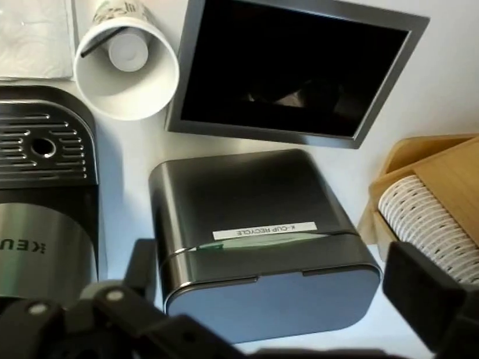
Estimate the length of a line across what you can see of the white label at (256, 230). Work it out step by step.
Real span ≈ 12.1 cm
Edge pixels: (213, 235), (316, 225)
Span in the image = √((316 - 213)² + (235 - 225)²) = 103 px
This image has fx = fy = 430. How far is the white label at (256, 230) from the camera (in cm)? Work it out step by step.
Depth = focal length · real span / span in the image = 430 · 12.1 / 103 = 50.5 cm
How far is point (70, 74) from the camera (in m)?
0.471
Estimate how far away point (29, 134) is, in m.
0.475
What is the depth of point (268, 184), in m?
0.549
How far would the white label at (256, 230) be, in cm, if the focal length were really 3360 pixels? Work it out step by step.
Depth = focal length · real span / span in the image = 3360 · 12.1 / 103 = 394.7 cm
